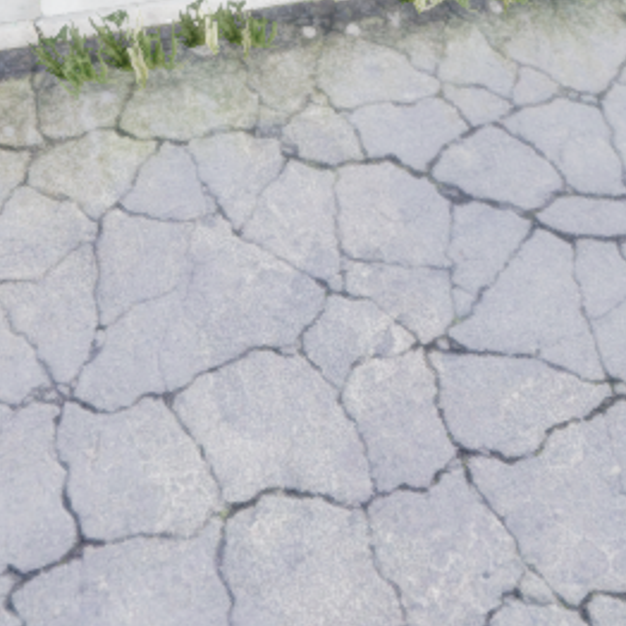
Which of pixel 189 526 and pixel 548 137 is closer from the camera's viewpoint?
pixel 189 526

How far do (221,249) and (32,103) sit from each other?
142 cm

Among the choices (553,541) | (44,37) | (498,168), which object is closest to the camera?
(553,541)

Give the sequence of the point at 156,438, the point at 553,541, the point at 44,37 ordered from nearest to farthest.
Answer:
1. the point at 553,541
2. the point at 156,438
3. the point at 44,37

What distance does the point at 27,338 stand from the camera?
4.05 metres

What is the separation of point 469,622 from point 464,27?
3.29 m

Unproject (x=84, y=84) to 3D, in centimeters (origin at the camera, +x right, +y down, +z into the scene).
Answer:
(-127, -133, 457)

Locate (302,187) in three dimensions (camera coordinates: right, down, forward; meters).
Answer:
(-0.05, -0.70, 4.25)

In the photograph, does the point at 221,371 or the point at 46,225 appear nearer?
the point at 221,371

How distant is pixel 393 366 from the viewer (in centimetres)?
386

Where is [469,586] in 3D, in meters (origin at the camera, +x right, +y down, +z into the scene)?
(0.70, 1.13, 3.51)

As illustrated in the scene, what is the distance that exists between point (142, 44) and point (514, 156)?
2.19 m

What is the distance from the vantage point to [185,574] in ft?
11.9

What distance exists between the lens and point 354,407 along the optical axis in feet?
12.5

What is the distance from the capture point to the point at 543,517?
357cm

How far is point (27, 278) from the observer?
416cm

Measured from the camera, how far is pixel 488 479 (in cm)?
365

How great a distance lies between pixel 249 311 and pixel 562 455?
5.45 ft

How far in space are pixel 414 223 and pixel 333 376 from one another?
0.91m

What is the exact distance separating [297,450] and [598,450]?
1399 mm

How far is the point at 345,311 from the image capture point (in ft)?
13.1

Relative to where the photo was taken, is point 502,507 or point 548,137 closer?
point 502,507

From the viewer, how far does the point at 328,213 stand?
165 inches
